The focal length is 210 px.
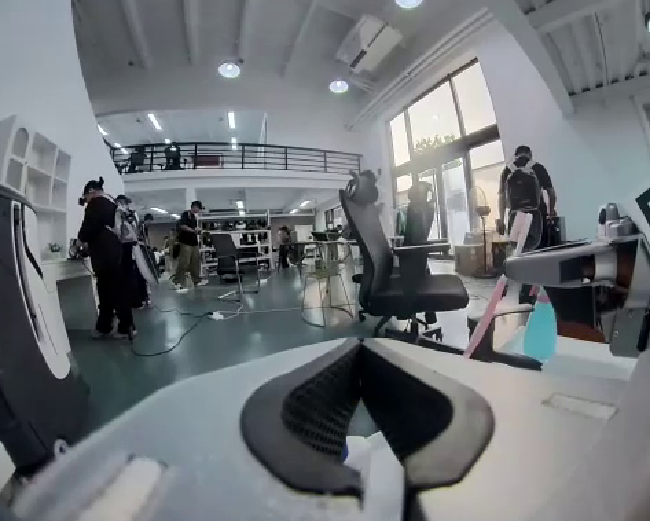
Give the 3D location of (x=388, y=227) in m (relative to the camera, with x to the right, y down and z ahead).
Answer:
(1.814, -0.946, 5.731)

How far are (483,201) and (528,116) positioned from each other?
1.82 m

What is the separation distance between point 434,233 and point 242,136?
6.68m

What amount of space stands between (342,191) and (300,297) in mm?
2052

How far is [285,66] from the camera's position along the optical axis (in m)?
4.50

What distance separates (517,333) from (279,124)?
679.5cm

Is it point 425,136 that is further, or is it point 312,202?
point 312,202

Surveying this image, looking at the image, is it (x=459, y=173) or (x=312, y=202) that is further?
(x=312, y=202)

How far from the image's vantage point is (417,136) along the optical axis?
4.64 metres

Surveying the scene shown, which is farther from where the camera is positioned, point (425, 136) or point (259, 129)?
point (259, 129)

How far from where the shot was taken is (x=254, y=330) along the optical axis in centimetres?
189.2

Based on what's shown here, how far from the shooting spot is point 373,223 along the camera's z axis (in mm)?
1246

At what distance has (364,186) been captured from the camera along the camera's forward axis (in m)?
1.10

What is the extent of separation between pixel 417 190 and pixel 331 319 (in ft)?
4.55

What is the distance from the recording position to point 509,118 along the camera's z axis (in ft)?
7.06

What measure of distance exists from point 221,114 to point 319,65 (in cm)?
315.1

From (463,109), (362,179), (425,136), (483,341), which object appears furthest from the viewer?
(425,136)

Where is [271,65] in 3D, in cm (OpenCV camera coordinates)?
(-171.9, -538.9, 440.0)

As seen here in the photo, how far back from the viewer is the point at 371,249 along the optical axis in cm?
104.7

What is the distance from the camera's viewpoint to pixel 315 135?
19.145 feet

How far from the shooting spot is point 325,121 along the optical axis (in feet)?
18.91

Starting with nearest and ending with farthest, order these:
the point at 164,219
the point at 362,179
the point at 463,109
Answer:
the point at 362,179 → the point at 463,109 → the point at 164,219

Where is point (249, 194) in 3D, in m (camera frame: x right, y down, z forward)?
(-2.257, -1.898, 5.853)
